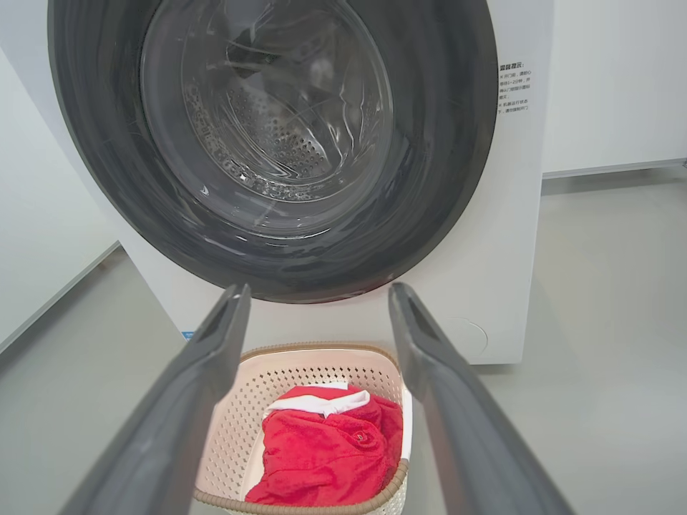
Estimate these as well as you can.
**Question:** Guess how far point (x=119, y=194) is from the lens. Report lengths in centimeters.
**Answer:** 49.2 centimeters.

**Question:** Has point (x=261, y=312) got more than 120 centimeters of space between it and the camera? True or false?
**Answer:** False.

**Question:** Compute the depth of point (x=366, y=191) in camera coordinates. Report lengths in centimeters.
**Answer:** 47.0 centimeters.

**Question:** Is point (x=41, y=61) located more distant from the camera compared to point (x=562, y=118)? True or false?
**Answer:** False.

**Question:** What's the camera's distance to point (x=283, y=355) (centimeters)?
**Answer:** 56.6 centimeters.

